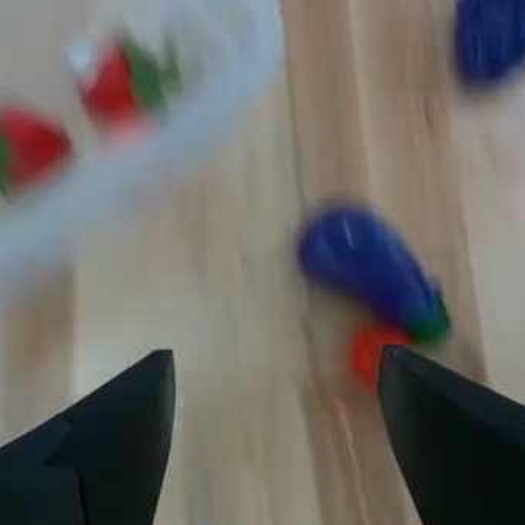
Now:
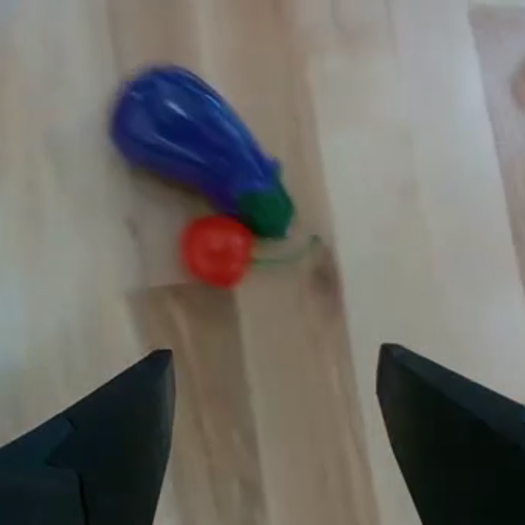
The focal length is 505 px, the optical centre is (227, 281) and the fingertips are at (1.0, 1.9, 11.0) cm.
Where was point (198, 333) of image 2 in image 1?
[357, 427]
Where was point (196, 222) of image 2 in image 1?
[362, 331]
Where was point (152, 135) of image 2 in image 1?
[332, 261]
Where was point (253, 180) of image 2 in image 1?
[412, 296]
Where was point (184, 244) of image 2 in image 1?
[350, 349]
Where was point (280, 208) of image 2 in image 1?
[436, 320]
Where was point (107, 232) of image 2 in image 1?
[285, 335]
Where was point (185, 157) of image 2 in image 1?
[358, 279]
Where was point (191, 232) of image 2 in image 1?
[358, 339]
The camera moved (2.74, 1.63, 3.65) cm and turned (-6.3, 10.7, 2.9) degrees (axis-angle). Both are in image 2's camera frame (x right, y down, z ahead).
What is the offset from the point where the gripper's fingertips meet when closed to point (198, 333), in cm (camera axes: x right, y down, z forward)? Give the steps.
Same point in image 1: (357, 427)
Lens distortion: small
Without the rotation = (357, 427) rotated by (6.3, -10.7, -2.9) degrees = (263, 361)
Shift in x = 263 - 198 = 65 px
Pixels from centre = 263 - 227 = 36 px
Depth = (focal length * move right - pixels from centre * move ahead) / shift = (505 * 2.74 - 36 * 3.65) / 65 = (1383.7 - 131.4) / 65 = 1252.3 / 65 = 19.3 cm
Right of the camera = (x - centre x) * depth / focal length = (198 - 227) * 19.3 / 505 = -1.1 cm
Down from the camera = (y - centre y) * depth / focal length = (333 - 281) * 19.3 / 505 = 2.0 cm
From the fingertips = (right, down, depth) - fingertips = (-1.1, 2.0, 19.3) - (1.0, 1.9, 11.0) = (-2.1, 0.1, 8.3) cm
Between the fingers? no
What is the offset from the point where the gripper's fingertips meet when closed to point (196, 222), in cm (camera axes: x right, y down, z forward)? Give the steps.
Same point in image 1: (362, 331)
Lens distortion: small
Without the rotation = (362, 331) rotated by (6.3, -10.7, -2.9) degrees = (265, 270)
Shift in x = 265 - 196 = 69 px
Pixels from centre = 265 - 227 = 38 px
Depth = (focal length * move right - pixels from centre * move ahead) / shift = (505 * 2.74 - 38 * 3.65) / 69 = (1383.7 - 138.7) / 69 = 1245 / 69 = 18.0 cm
Right of the camera = (x - centre x) * depth / focal length = (196 - 227) * 18.0 / 505 = -1.1 cm
Down from the camera = (y - centre y) * depth / focal length = (222 - 281) * 18.0 / 505 = -2.1 cm
From the fingertips = (right, down, depth) - fingertips = (-1.1, -2.1, 18.0) - (1.0, 1.9, 11.0) = (-2.1, -4.0, 7.0) cm
Between the fingers? no
